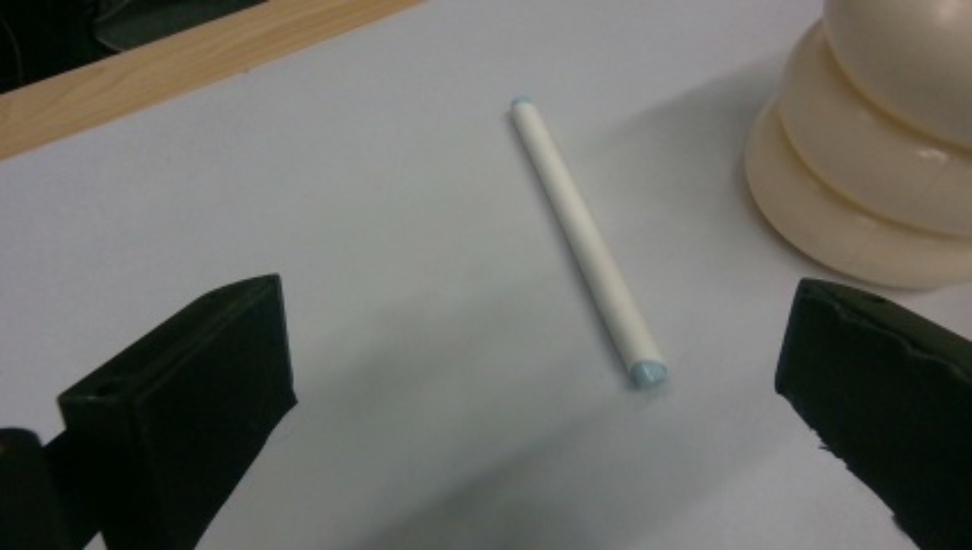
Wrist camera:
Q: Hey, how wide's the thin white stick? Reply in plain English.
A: roughly 14 millimetres
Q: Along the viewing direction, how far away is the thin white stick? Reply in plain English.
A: Approximately 192 millimetres.
